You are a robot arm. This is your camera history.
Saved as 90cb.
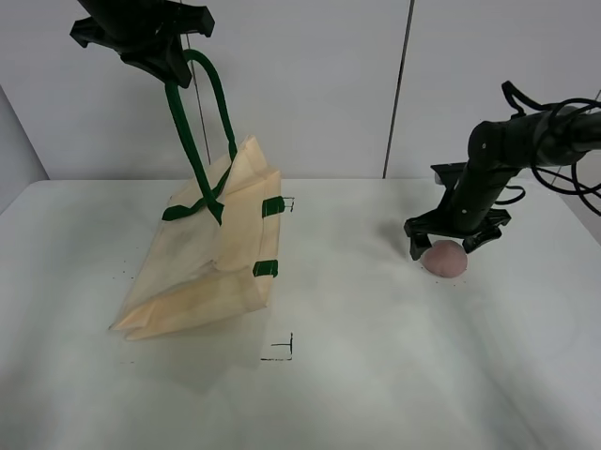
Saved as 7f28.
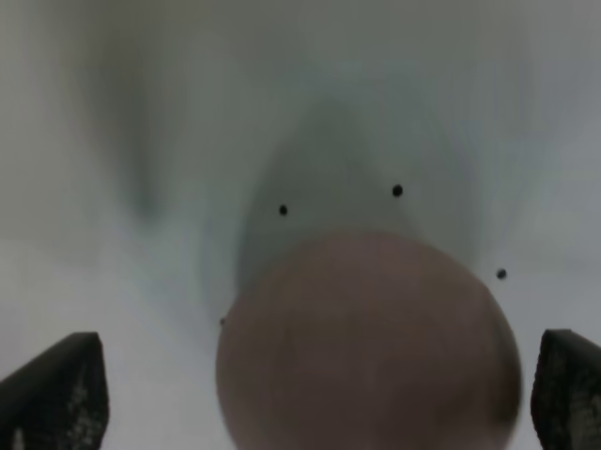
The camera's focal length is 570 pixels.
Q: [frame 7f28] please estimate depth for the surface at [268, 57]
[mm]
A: Roughly 144 millimetres.
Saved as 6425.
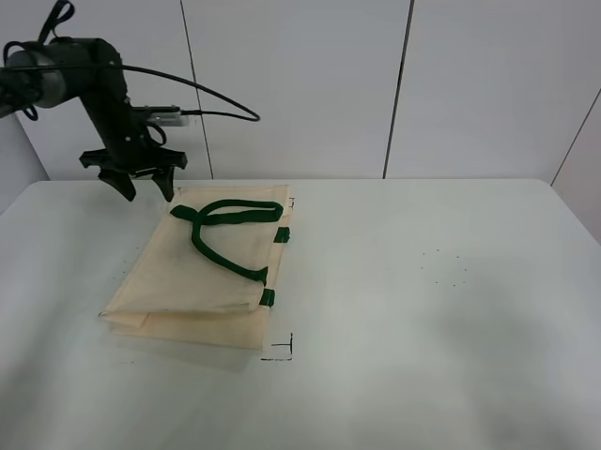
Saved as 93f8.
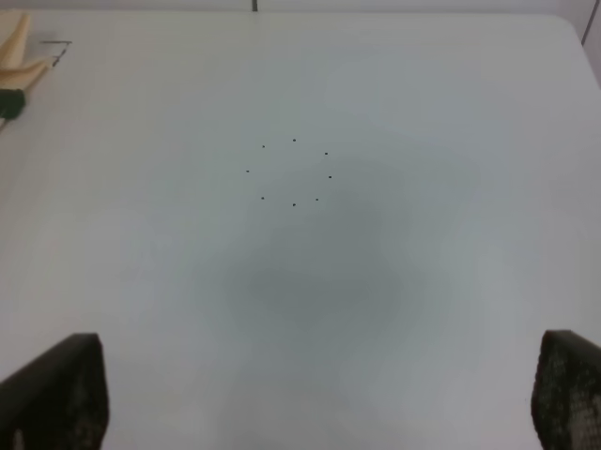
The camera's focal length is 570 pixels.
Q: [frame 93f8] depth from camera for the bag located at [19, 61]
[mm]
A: Somewhere near 600 millimetres.
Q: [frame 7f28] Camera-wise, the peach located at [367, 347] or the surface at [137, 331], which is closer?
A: It's the peach located at [367, 347].
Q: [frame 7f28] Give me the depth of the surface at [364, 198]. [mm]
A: Close to 149 millimetres.
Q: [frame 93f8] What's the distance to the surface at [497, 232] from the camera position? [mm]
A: Depth: 485 millimetres.
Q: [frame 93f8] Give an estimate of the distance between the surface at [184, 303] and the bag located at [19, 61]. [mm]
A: Close to 350 millimetres.
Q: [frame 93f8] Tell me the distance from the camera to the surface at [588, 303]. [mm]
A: Depth: 441 millimetres.
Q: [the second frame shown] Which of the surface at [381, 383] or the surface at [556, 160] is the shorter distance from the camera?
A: The surface at [381, 383].
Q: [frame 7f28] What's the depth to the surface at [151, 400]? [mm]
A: That's 157 millimetres.
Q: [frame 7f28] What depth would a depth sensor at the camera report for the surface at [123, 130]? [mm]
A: The camera is 147 millimetres from the surface at [123, 130].
